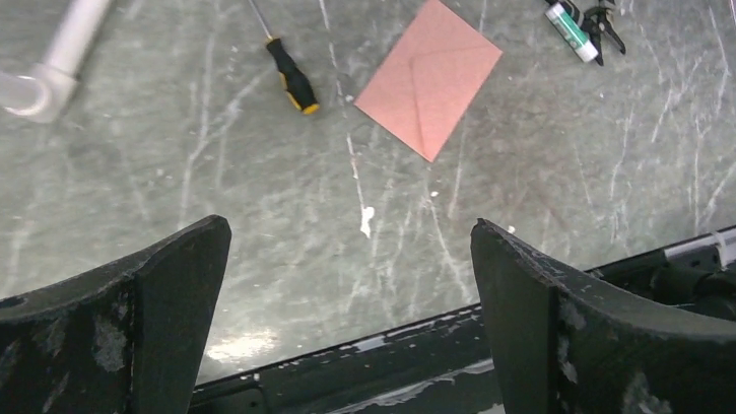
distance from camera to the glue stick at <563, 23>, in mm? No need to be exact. 541 mm
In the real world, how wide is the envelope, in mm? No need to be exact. 110 mm
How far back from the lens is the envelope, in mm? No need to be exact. 496 mm
